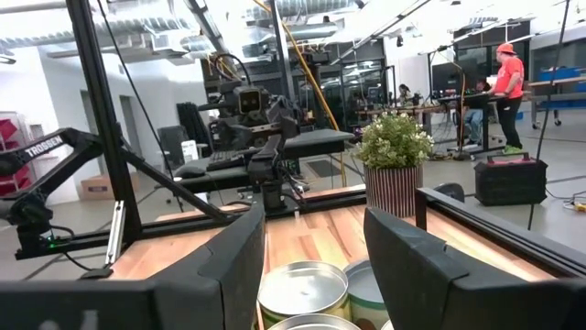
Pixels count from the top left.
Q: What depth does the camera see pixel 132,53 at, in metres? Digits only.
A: 4.76
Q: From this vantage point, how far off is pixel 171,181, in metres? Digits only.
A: 0.74
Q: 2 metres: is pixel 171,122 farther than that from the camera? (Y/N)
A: Y
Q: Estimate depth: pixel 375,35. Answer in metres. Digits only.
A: 4.95
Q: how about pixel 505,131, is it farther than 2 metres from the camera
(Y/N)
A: Y
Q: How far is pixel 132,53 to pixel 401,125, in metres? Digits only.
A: 5.28
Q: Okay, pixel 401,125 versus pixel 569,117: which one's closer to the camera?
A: pixel 401,125
